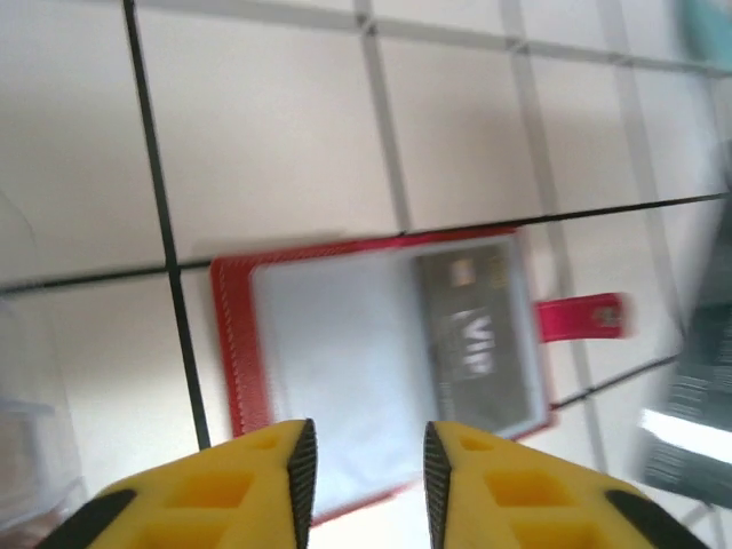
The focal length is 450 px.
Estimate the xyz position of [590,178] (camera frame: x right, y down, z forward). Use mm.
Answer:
(138, -60, 273)

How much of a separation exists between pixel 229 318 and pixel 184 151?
6.3 centimetres

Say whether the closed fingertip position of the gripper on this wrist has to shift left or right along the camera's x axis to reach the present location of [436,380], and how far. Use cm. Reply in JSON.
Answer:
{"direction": "right", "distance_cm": 3.0}

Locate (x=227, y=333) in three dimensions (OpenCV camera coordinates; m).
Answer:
(-0.048, 0.020, 0.159)

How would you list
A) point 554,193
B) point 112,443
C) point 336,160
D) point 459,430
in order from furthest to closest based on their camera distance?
point 554,193, point 336,160, point 112,443, point 459,430

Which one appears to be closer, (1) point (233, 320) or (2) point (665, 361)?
(1) point (233, 320)

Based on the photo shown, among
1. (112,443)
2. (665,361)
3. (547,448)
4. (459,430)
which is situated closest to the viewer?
(459,430)

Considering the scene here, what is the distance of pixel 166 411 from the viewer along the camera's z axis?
15.2 cm

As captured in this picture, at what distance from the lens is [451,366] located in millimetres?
198

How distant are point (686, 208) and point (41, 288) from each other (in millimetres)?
383

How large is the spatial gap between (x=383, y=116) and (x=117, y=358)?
0.147 metres

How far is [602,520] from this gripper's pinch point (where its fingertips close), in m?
0.047

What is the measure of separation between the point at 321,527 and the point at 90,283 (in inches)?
4.79

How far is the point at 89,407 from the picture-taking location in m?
0.142

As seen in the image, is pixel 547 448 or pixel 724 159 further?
pixel 724 159

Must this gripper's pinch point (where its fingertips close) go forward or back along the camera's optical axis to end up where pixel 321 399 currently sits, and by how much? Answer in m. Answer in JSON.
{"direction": "forward", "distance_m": 0.077}

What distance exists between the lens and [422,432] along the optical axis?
0.189m

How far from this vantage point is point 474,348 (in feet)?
0.671

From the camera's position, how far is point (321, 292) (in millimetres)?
176

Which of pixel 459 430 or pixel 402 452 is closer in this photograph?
pixel 459 430

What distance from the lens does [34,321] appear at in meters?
0.138

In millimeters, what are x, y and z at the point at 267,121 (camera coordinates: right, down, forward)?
(-39, -62, 180)

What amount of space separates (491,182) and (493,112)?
3.9cm

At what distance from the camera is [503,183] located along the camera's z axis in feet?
0.780

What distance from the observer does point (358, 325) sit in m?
0.181

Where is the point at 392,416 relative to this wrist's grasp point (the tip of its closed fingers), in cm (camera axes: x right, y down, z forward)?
(1.0, 2.2, 8.9)

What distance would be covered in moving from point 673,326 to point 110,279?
32.6 cm
